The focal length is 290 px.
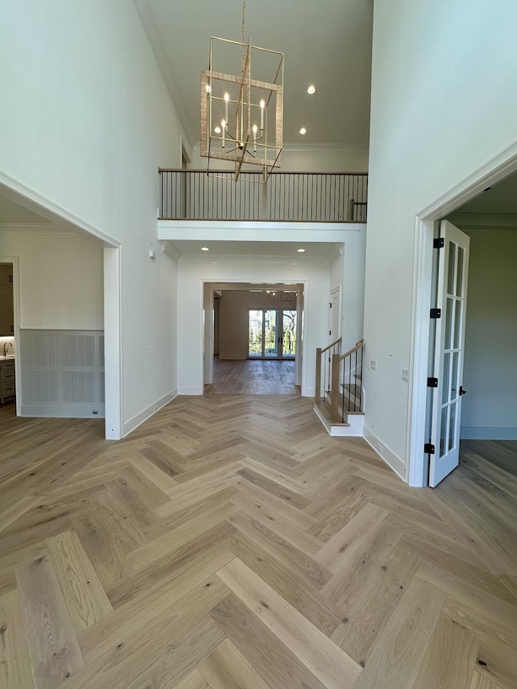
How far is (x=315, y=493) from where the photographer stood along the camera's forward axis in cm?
272

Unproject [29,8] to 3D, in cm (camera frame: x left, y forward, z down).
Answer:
(178, 229, -263)

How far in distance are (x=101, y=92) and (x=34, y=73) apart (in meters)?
1.22

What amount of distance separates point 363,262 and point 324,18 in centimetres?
375

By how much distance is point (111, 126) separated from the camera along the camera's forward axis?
11.8ft

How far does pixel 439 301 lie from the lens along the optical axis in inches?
109

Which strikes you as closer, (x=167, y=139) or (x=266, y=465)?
(x=266, y=465)

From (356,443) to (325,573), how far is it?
2.29 metres

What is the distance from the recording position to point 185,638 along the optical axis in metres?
1.44

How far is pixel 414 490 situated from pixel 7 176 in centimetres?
425

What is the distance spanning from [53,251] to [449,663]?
619cm

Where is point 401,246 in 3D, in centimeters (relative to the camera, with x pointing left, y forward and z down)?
(-155, 313, -106)

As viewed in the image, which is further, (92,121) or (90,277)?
(90,277)

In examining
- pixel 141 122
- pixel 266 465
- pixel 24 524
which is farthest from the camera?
pixel 141 122

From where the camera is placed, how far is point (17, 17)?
7.13 feet

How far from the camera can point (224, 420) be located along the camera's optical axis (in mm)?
4821

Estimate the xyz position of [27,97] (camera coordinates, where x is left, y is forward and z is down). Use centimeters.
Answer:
(180, 229, -193)

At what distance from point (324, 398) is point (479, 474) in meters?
2.73

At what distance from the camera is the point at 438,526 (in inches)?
90.0

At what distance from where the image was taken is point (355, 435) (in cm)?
419

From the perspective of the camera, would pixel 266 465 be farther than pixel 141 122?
No

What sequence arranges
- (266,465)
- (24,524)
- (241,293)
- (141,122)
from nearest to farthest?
(24,524) → (266,465) → (141,122) → (241,293)

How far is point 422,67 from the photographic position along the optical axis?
106 inches
